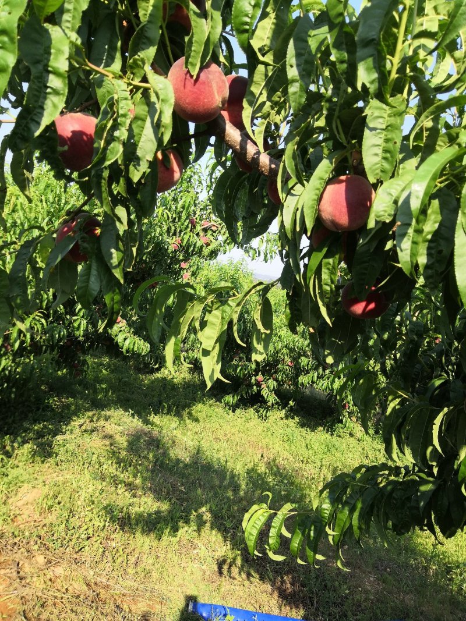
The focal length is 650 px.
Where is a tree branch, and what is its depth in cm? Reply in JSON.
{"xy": [244, 147], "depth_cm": 85.9}
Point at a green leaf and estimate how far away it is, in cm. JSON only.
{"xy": [42, 81], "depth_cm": 61.6}
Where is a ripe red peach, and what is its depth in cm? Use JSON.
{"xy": [198, 92], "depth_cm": 75.1}
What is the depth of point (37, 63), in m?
0.611
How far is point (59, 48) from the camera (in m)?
0.614
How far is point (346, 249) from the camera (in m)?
0.873
